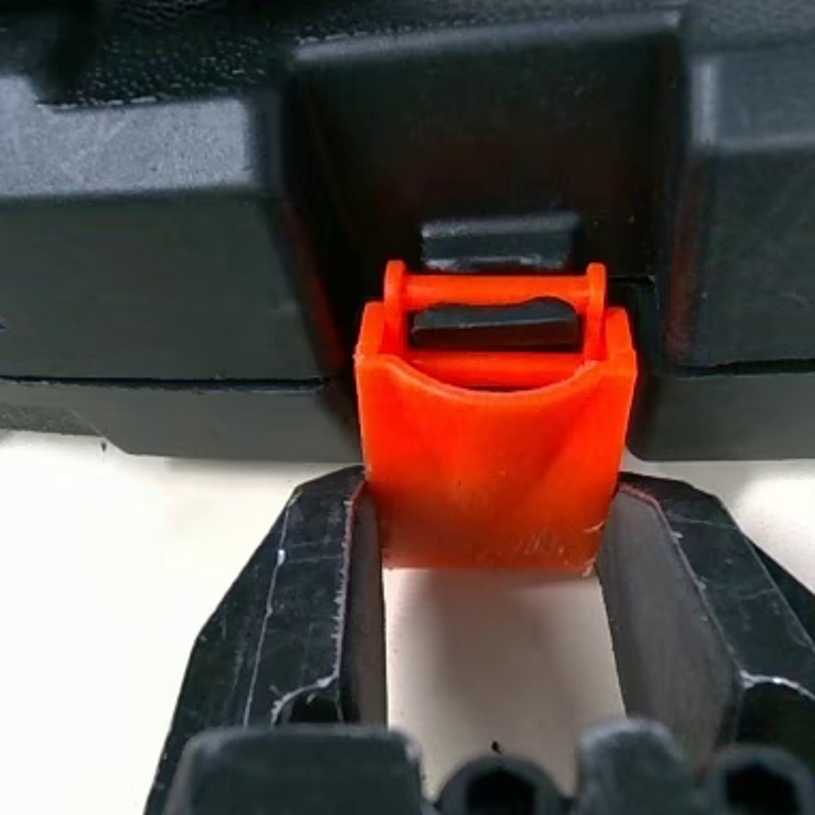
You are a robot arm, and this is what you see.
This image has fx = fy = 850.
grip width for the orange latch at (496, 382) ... 0.03 m
